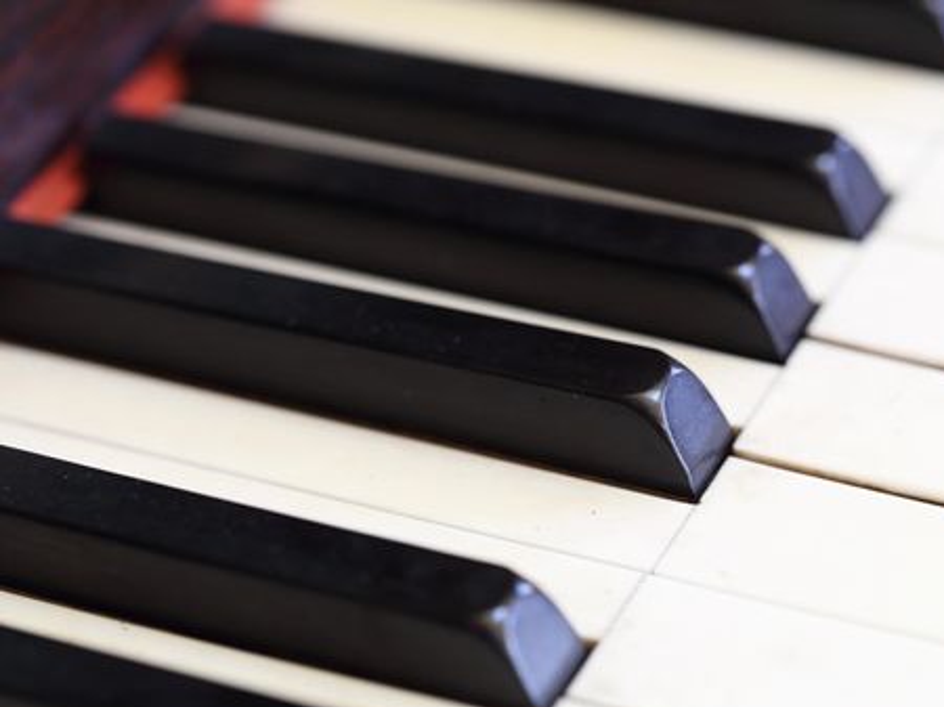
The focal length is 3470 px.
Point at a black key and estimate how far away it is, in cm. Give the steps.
Position in the image: (460, 233)
Opposite edges: (89, 158), (812, 309)
Apparent size = √((812 - 89)² + (309 - 158)²) = 739 px
Physical size ≈ 8.0 cm
Depth = focal length × physical size / apparent size = 3470 × 8.0 / 739 = 37.6 cm
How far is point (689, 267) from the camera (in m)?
0.364
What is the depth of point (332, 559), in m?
0.324
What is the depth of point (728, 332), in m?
0.363
